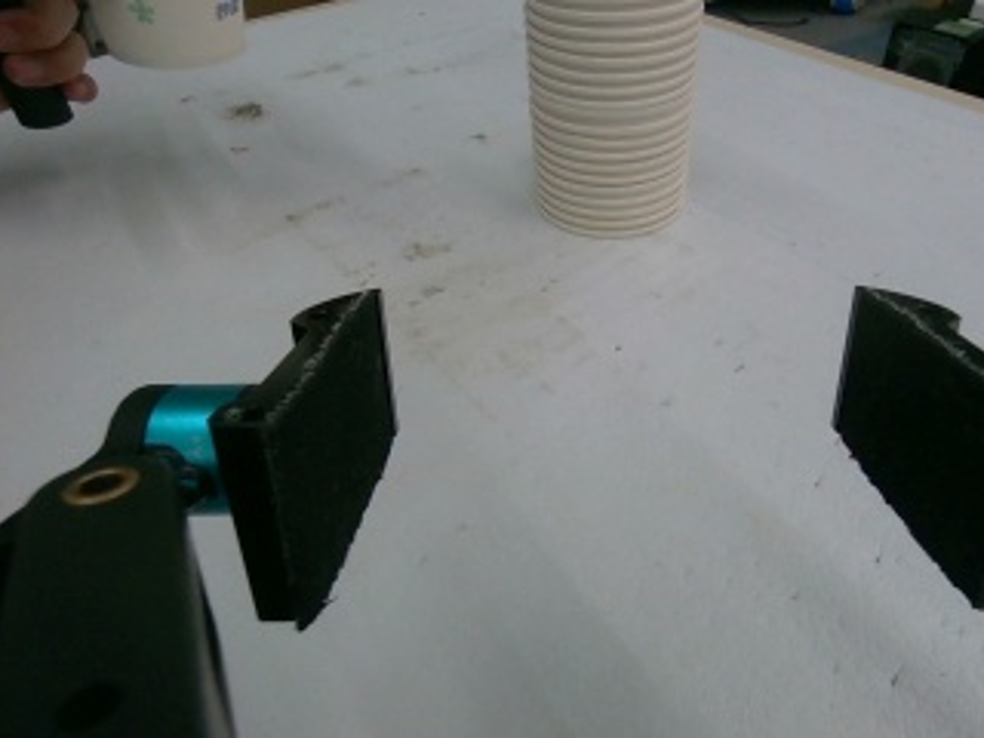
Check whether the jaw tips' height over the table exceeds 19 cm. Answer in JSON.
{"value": false}
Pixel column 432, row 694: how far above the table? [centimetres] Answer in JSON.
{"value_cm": 0.0}
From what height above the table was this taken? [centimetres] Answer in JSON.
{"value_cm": 16.8}
